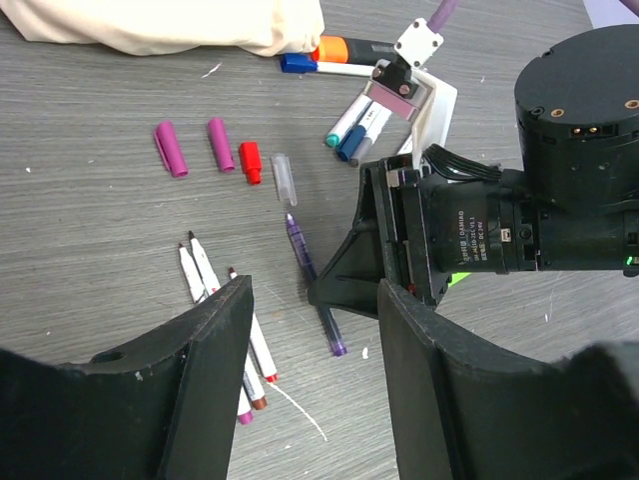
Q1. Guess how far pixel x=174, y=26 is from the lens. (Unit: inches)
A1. Approx. 11.4 in

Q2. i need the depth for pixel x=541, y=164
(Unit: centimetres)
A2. Approx. 17.0 cm

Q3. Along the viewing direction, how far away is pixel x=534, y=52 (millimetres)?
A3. Approx. 560 mm

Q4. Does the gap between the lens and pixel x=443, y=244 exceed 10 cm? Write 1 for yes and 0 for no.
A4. 1

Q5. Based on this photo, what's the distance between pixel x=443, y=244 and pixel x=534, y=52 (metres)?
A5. Approx. 0.493 m

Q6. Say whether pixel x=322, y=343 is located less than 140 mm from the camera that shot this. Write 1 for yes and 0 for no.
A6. 0

